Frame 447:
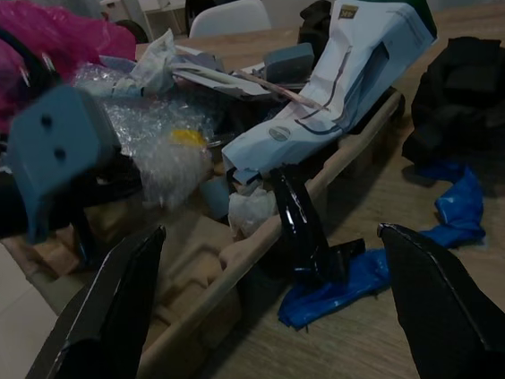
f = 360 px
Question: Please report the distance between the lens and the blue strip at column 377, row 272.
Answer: Looks like 8.9 in.

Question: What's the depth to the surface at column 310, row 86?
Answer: Looks like 12.0 in.

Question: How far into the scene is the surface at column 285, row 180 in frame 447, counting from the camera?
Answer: Around 8.9 in.

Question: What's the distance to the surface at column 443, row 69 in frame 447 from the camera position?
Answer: Estimated at 10.9 in.

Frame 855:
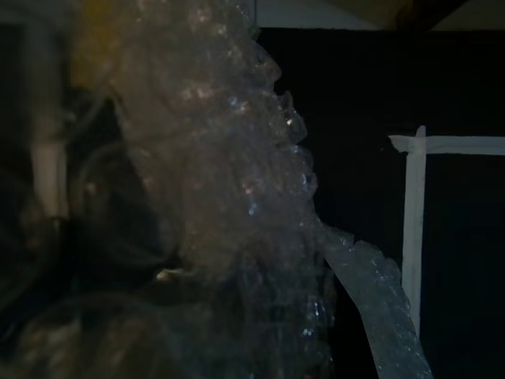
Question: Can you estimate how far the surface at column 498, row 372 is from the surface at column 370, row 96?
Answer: Just about 20.8 in.

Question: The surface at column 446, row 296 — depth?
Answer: Roughly 25.0 in.

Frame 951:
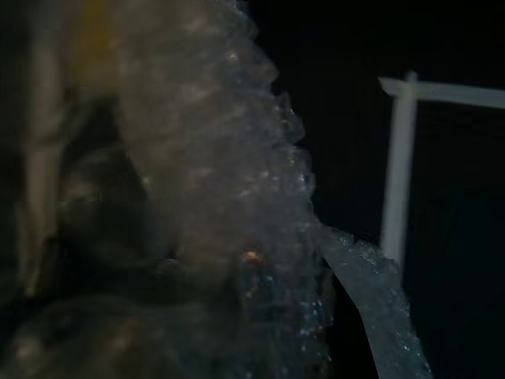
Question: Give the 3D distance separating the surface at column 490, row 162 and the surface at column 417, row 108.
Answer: It comes to 5.9 in.

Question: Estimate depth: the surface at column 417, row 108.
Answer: About 23.8 in from the camera.

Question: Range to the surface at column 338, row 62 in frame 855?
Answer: 23.6 in from the camera.

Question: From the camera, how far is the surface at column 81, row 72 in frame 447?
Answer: The surface at column 81, row 72 in frame 447 sits about 14.1 in away.

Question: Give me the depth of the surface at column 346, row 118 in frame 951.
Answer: 23.4 in or so.

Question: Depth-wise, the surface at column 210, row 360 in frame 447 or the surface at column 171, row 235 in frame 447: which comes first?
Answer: The surface at column 210, row 360 in frame 447.

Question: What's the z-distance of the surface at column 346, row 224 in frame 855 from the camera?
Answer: It's roughly 24.1 in from the lens.

